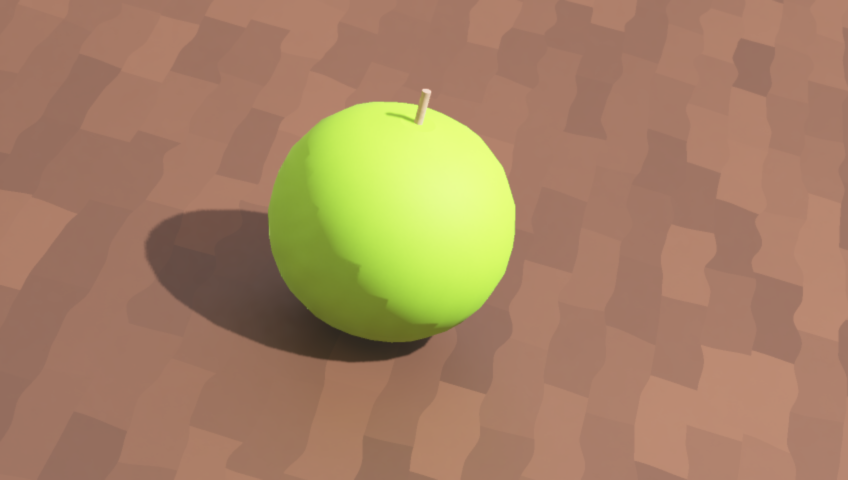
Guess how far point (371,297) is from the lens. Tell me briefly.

About 0.631 meters.

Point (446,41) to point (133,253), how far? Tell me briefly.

They're about 0.215 meters apart.

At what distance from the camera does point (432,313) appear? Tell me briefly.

Around 0.638 meters.

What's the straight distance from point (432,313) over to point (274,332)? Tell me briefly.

Estimated: 0.048 meters.

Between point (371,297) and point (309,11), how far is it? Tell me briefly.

Close to 0.237 meters.

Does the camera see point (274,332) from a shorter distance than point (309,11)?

yes

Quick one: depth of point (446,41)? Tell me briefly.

Somewhere near 0.850 meters.

